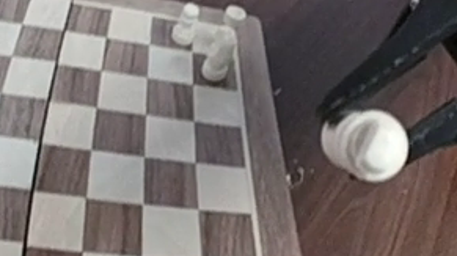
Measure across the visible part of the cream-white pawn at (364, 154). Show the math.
Actual size: about 1.7 cm
Endpoints: (364, 112), (364, 179)
Size in the image = 179 - 112 = 67 px
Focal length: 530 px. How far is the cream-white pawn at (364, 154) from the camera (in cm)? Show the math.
Distance from the camera = focal length * actual size / size in the image = 530 * 1.7 / 67 = 13.4 cm
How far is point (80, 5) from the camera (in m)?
0.341
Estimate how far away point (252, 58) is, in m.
0.374
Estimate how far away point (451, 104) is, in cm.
14.8
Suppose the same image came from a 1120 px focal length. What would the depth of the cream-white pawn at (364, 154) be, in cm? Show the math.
Distance from the camera = focal length * actual size / size in the image = 1120 * 1.7 / 67 = 28.4 cm
